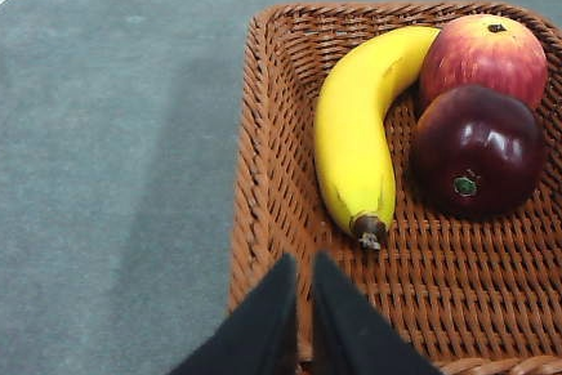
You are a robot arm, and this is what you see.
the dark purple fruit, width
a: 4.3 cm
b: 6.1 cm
b
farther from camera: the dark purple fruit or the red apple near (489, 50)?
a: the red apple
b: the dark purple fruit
a
